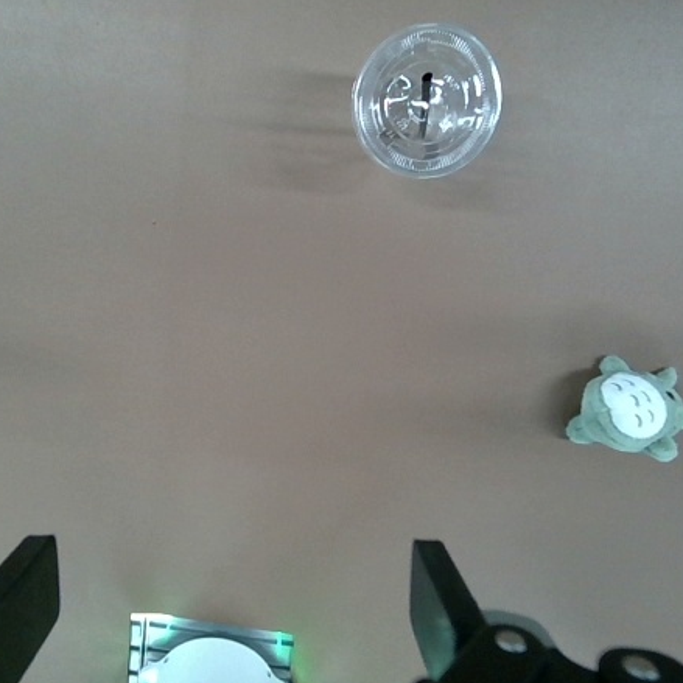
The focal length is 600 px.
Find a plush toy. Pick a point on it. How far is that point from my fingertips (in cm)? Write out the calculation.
Where the fingertips would meet: at (241, 554), depth: about 16.4 cm
Plush toy: at (635, 411), depth: about 54.3 cm
Forward = object depth - fingertip depth = 54.3 - 16.4 = 37.9 cm
Right of the fingertips: about 33.3 cm
Down from the fingertips: about 0.9 cm
Total distance = sqrt(forward^2 + right^2 + down^2) = sqrt(37.9^2 + 33.3^2 + 0.9^2) = 50.5 cm
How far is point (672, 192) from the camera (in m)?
0.55
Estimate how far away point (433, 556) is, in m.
0.14
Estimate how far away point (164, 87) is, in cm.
54.1
